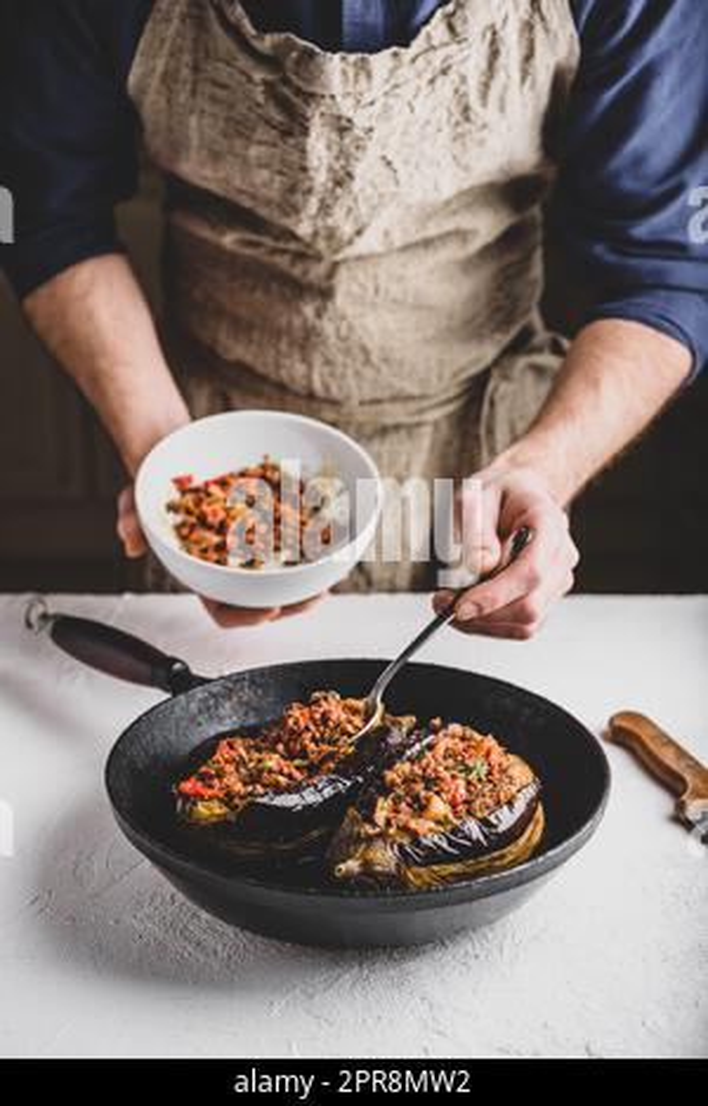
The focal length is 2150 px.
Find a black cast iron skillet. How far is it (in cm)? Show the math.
Position in the image: (305, 883)
Opposite edges: (116, 751), (593, 831)
Size in pixels = sqrt((593 - 116)^2 + (831 - 751)^2) = 484 px
Physical size ≈ 25.6 cm
Depth = focal length * physical size / size in pixels = 2150 * 25.6 / 484 = 113.7 cm
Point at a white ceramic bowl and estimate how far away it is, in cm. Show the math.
Position in the image: (237, 453)
Opposite edges: (135, 494), (381, 505)
Size in pixels = sqrt((381 - 135)^2 + (505 - 494)^2) = 246 px
Physical size ≈ 16.1 cm
Depth = focal length * physical size / size in pixels = 2150 * 16.1 / 246 = 140.7 cm
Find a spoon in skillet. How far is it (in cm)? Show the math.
Position in the image: (428, 635)
Opposite edges: (352, 739), (527, 527)
Size in pixels = sqrt((527 - 352)^2 + (739 - 527)^2) = 275 px
Physical size ≈ 15.2 cm
Depth = focal length * physical size / size in pixels = 2150 * 15.2 / 275 = 118.8 cm
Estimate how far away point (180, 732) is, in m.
1.19
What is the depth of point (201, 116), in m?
1.48
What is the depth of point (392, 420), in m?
1.63
